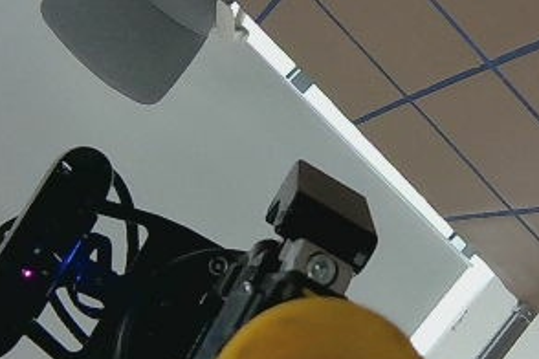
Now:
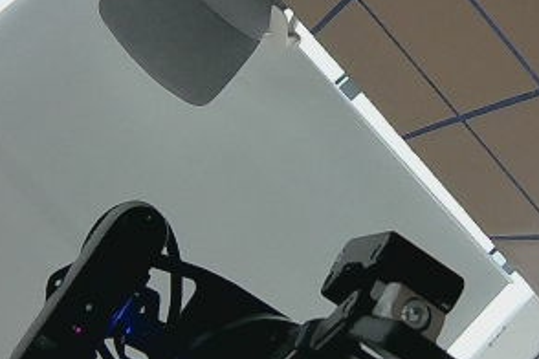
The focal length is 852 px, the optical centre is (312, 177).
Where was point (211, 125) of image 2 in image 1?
[164, 125]
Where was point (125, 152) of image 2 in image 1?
hidden
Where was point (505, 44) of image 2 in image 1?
[447, 21]
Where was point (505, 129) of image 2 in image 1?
[452, 107]
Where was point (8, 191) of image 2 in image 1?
out of view
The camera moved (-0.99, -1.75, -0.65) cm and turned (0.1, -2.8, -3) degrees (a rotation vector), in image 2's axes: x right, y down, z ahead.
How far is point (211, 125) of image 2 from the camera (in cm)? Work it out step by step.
Match in image 1: (164, 125)
Lens distortion: small
With the camera's turn undone = (164, 125) rotated by (-0.1, 2.8, 3) degrees = (209, 120)
Disparity in y = 120 - 125 = -5 px, too small to triangulate
Estimated depth ≈ 255.2 cm
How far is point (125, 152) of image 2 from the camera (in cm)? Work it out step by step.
Match in image 1: hidden, so can't triangulate
Estimated depth ≈ 248.4 cm
